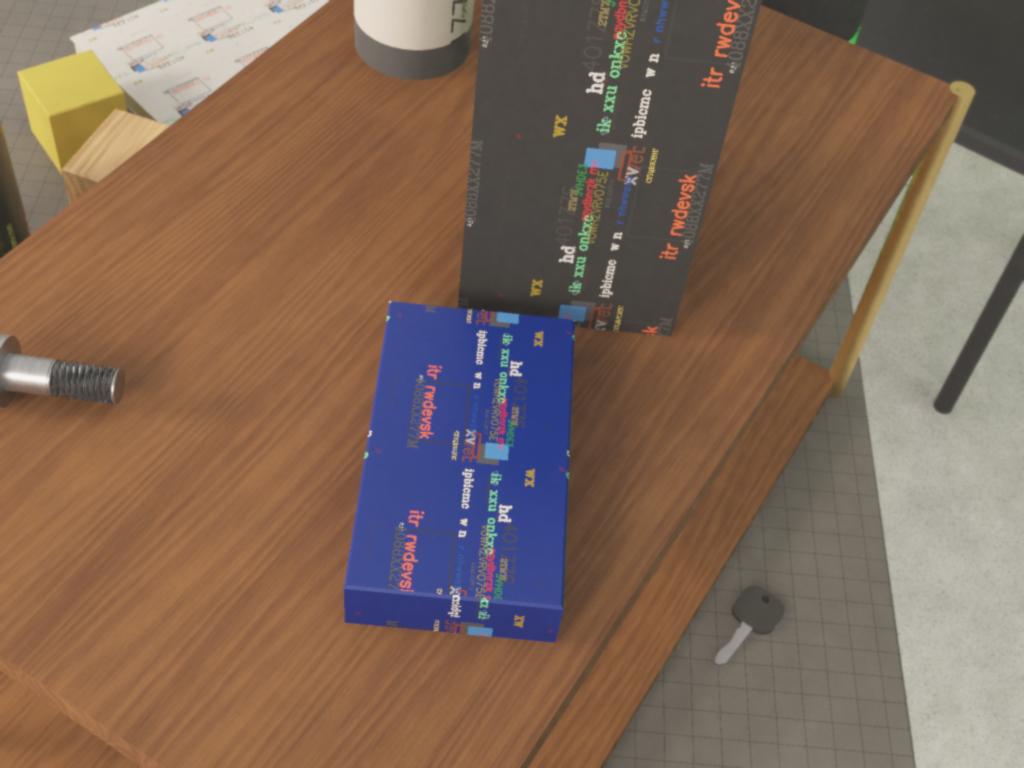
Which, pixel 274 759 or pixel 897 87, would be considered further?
pixel 897 87

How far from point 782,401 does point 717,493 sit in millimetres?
73

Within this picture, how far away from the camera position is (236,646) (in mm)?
383

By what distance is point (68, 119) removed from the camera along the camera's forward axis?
760 mm

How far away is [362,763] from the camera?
1.195 feet

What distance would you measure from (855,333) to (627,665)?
21.3 centimetres

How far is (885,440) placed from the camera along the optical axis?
1905mm

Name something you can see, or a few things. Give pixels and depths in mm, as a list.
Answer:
- block (69, 102): 759 mm
- box (465, 476): 401 mm

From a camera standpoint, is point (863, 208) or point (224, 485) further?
point (863, 208)

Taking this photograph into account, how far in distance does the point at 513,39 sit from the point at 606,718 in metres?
0.321

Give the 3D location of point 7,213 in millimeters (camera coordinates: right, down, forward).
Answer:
(-240, -81, 644)

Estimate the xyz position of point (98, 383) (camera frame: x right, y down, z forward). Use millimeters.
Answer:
(-128, 0, 418)

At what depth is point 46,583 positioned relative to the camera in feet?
1.280

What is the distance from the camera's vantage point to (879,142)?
1.794 ft

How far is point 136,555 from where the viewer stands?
0.398m

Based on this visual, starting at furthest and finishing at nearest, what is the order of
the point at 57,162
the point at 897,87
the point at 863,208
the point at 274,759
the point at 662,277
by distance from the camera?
1. the point at 57,162
2. the point at 897,87
3. the point at 863,208
4. the point at 662,277
5. the point at 274,759

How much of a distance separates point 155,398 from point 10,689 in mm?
208

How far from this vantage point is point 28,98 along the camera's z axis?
2.547 feet
